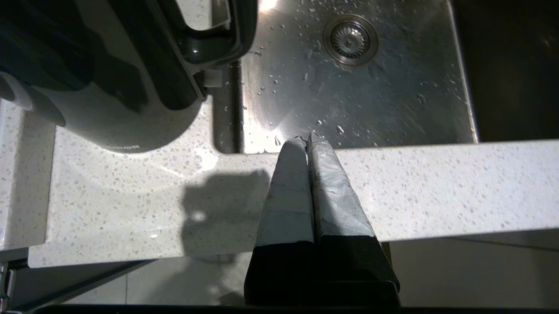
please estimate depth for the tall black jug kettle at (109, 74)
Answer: 17.2 centimetres
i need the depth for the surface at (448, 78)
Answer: 59.1 centimetres
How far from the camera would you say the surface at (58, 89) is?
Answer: 16.5 centimetres
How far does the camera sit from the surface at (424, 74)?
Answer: 59.1 centimetres
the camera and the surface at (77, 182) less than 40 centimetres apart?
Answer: yes
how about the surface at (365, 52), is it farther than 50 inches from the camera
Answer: no
